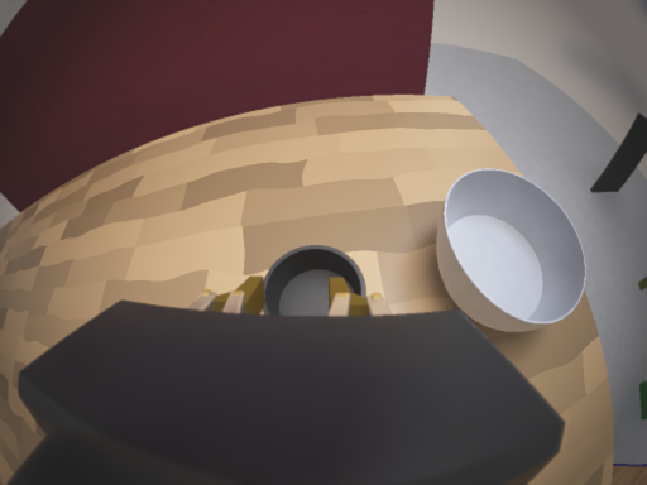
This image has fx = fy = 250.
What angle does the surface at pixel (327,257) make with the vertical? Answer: 5°
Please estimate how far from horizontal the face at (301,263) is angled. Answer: 84°
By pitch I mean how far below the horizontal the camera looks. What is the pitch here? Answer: 57°
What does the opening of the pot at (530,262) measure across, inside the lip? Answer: 5.6 inches
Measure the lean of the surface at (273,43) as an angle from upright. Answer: 0°
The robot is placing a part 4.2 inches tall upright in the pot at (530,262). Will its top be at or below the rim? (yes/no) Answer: no
